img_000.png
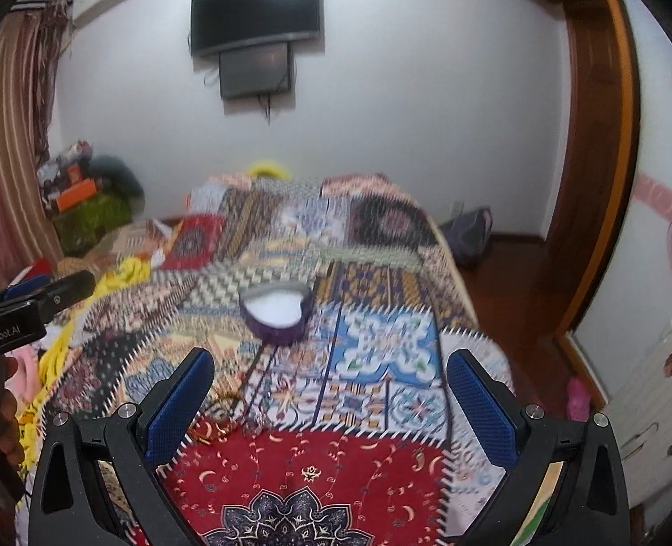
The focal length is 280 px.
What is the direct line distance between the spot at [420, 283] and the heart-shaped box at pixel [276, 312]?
~0.244 m

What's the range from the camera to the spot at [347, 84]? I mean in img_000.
~1.258 m

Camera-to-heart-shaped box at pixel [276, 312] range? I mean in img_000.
~0.351 m

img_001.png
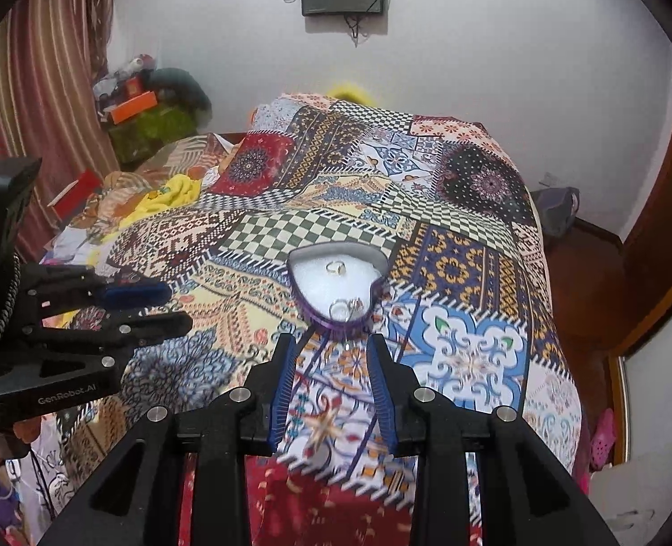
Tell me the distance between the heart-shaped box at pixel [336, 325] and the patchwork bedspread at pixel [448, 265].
~0.170 m

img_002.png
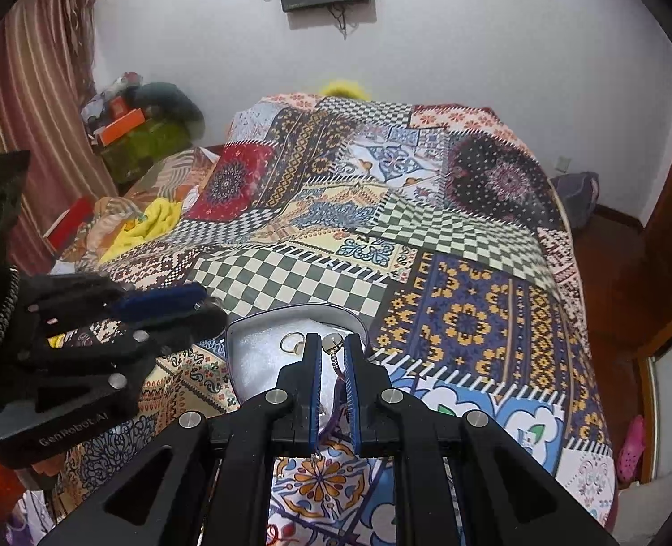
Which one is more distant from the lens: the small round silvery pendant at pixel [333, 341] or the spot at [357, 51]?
the spot at [357, 51]

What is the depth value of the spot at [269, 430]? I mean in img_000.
~0.216 m

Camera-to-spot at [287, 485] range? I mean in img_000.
~0.154 m

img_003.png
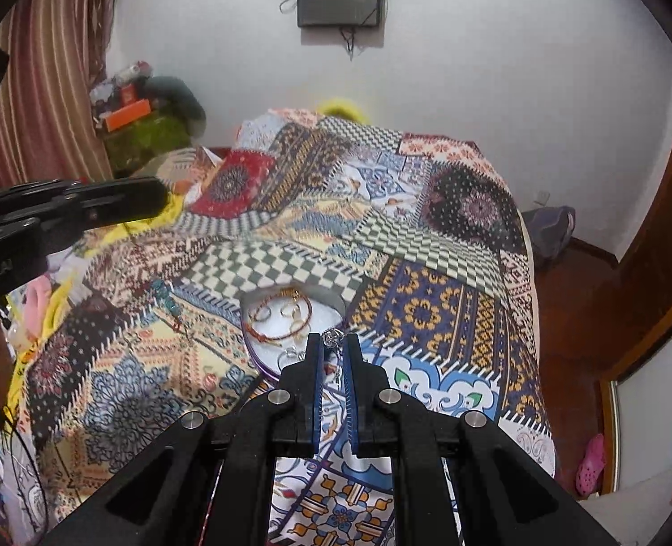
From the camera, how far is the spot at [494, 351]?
~0.251 m

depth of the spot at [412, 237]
~0.464 m

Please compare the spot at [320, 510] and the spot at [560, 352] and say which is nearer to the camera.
the spot at [320, 510]

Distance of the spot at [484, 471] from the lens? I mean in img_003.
~0.045 m

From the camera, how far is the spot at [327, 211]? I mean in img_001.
~0.360 m

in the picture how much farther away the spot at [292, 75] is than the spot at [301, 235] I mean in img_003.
~0.816 m

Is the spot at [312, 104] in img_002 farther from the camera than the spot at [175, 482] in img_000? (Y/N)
Y

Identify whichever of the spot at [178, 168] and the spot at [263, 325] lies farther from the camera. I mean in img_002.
the spot at [178, 168]

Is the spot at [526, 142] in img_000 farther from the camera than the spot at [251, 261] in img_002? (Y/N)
Y

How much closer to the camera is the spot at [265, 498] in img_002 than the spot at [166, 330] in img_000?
0.295 m

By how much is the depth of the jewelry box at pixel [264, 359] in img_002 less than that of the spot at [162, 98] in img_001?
0.940 m

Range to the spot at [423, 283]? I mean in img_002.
~0.239 m

